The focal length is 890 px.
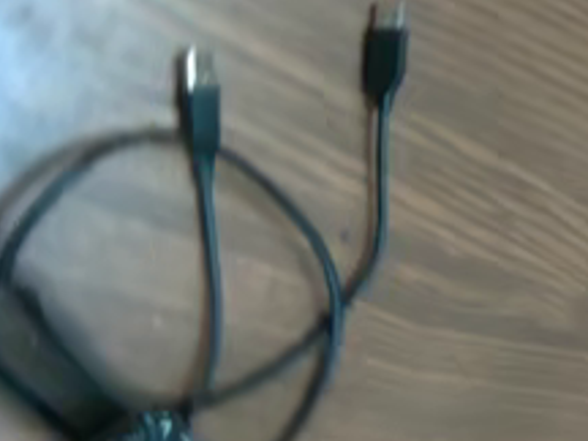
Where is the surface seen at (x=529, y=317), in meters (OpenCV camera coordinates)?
(0.123, 0.051, 0.457)

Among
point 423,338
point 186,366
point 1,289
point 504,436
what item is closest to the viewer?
point 1,289

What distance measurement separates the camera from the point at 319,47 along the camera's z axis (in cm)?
37.7

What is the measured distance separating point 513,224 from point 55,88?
0.758ft

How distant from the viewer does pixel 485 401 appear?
1.460ft

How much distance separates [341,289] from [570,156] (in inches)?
6.33

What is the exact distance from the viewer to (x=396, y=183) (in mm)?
404

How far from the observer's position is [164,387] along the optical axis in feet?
1.163

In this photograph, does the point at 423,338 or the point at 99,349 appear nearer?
the point at 99,349

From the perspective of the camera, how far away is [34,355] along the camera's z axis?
329mm

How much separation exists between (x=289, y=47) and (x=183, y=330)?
11.9cm

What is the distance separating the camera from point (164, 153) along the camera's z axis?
13.63 inches

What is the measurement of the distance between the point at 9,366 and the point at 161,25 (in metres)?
0.128

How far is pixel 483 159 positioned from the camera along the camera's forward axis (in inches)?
17.01

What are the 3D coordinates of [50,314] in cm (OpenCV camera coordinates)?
(-7.9, 3.1, 33.0)

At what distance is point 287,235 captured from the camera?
377mm

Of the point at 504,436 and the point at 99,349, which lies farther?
the point at 504,436

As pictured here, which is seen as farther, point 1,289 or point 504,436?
point 504,436

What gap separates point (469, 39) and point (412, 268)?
0.376 ft

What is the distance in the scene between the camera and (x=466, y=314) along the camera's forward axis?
434 mm

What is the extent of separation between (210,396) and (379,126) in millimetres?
132

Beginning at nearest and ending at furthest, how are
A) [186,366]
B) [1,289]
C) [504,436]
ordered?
1. [1,289]
2. [186,366]
3. [504,436]

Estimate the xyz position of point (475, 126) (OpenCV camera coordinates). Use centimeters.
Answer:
(8.9, -4.6, 42.7)
